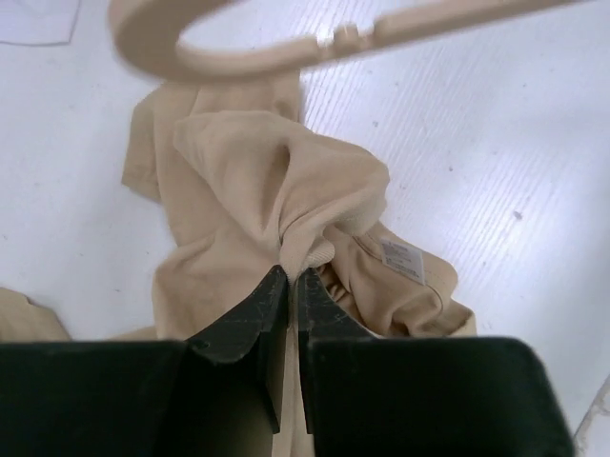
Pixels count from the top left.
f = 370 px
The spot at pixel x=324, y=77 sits 10.7 in from the camera.
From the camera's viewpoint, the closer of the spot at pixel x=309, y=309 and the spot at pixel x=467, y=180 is the spot at pixel x=309, y=309.
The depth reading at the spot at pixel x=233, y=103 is 10.2 in.
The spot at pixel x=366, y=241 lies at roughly 10.1 in from the camera.
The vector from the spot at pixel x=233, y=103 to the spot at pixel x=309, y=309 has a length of 8.0 in.
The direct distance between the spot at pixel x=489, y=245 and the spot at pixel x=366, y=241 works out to 3.7 in.
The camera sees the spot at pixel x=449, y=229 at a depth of 10.8 in.
